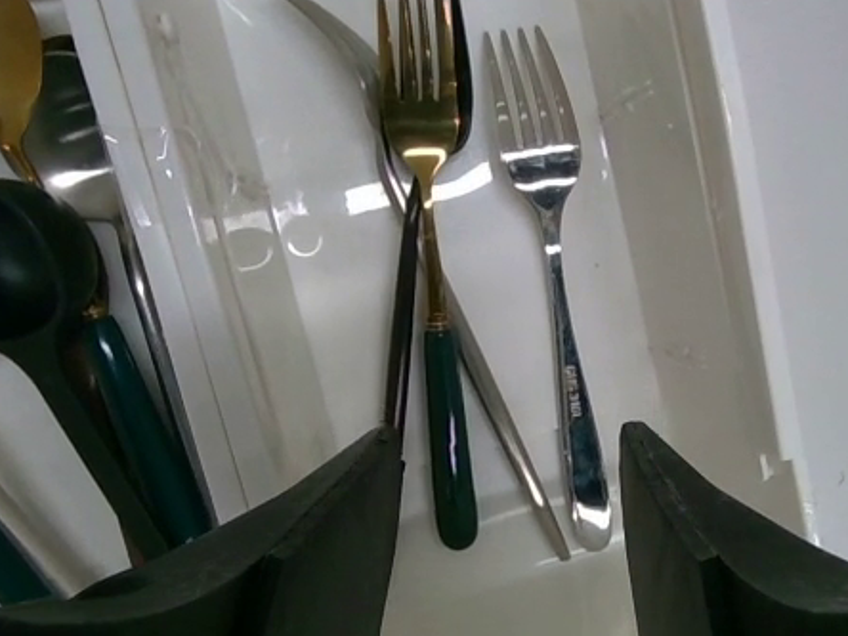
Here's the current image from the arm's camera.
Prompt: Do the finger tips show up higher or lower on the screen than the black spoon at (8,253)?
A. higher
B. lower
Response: B.

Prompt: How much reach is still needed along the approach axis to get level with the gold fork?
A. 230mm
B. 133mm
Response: B.

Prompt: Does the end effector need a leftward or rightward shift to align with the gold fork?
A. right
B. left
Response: B.

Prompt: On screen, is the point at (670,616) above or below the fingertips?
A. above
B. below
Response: B.

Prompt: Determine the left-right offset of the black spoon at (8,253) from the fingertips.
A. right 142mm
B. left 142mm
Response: B.

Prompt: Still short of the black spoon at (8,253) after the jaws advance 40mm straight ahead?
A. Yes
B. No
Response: A.

